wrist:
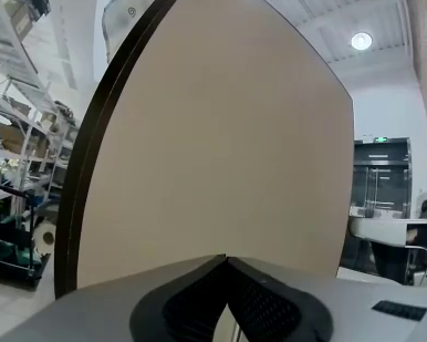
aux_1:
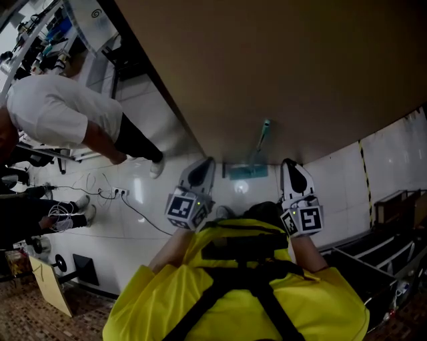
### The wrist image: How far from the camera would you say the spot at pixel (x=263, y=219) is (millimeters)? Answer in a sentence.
It's about 341 millimeters away.

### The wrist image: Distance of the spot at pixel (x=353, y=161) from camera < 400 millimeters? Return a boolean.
false

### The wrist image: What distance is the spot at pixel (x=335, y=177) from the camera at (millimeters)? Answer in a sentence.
Its depth is about 511 millimeters.

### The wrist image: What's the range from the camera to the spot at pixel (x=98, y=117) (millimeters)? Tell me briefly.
Roughly 206 millimeters from the viewpoint.

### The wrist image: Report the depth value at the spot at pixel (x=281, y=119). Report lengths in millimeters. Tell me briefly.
Estimated at 373 millimeters.

